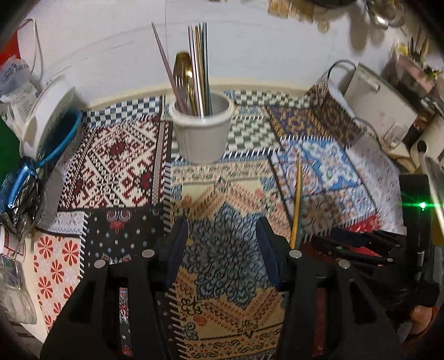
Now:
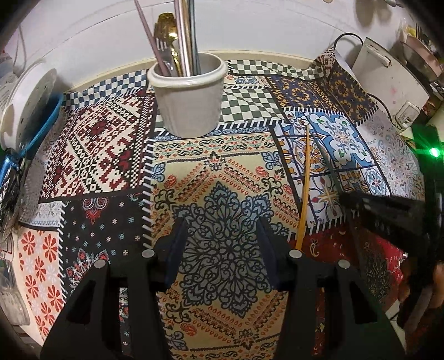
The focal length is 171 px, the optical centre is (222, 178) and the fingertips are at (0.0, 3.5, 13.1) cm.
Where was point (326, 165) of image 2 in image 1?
[314, 187]
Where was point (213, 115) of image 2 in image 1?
[221, 146]
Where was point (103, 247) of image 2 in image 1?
[127, 252]
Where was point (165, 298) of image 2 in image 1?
[181, 294]
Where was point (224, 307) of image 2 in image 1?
[229, 300]
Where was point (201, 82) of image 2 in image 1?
[213, 122]
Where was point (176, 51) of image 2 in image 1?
[191, 88]
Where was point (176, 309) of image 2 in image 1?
[190, 303]
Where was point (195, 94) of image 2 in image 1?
[208, 132]
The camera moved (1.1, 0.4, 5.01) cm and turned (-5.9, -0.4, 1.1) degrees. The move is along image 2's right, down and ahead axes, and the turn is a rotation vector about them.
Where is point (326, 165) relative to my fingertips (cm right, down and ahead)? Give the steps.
In image 1: (314, 187)
Lens distortion: too large to triangulate
Depth by eye ≈ 21.5 cm
Right of the camera ≈ 15.1 cm
Down from the camera ≈ -1.9 cm
Offset = (right, down, depth) - fingertips = (15.1, -1.9, 21.5) - (0.0, 3.5, 13.1) = (15.1, -5.4, 8.4) cm
Between the fingers? no
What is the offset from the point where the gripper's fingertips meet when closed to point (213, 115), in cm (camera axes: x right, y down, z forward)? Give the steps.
In image 1: (221, 146)
Lens distortion: too large to triangulate
Depth by eye ≈ 20.9 cm
Right of the camera ≈ -1.2 cm
Down from the camera ≈ -8.2 cm
Offset = (right, down, depth) - fingertips = (-1.2, -8.2, 20.9) - (0.0, 3.5, 13.1) = (-1.2, -11.7, 7.8) cm
Between the fingers? no
